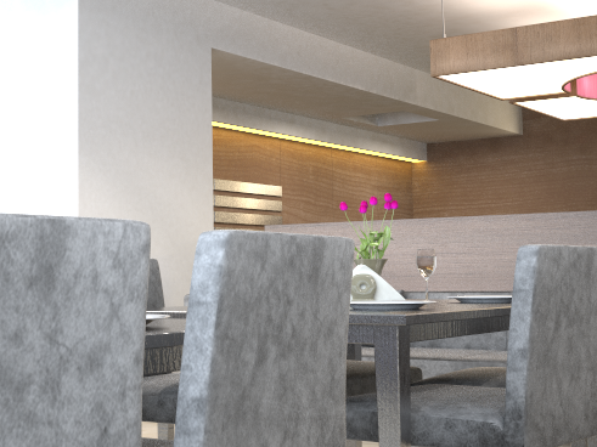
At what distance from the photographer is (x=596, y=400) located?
2.26 meters

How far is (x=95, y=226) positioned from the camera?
949 millimetres

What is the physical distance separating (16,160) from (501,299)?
3.85 metres

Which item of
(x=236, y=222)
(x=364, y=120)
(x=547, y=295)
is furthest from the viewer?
(x=364, y=120)

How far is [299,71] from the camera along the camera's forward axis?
7.77 metres

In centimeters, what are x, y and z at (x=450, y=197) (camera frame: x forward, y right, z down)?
(1207, 166, -30)

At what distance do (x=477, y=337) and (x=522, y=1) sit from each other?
9.12ft

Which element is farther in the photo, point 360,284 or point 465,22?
point 465,22

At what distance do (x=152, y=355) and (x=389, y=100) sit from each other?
784cm

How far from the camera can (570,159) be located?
37.4ft

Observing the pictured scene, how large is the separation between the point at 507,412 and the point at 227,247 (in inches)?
38.2

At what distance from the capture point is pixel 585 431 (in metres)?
2.21

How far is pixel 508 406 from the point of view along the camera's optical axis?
79.5 inches

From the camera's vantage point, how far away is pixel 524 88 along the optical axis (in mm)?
7096

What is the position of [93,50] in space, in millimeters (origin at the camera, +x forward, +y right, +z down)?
(5864, -1140, -963)

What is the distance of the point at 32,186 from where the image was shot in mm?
5898

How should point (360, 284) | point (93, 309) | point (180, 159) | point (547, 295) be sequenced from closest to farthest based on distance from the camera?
1. point (93, 309)
2. point (547, 295)
3. point (360, 284)
4. point (180, 159)

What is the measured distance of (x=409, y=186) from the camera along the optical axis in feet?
40.1

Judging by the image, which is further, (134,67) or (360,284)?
(134,67)

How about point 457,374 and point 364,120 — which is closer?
point 457,374

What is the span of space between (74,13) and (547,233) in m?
2.74

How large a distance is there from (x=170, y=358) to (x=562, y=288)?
3.02 feet

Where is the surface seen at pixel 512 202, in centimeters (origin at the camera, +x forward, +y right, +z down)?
(1170, 225, -24)
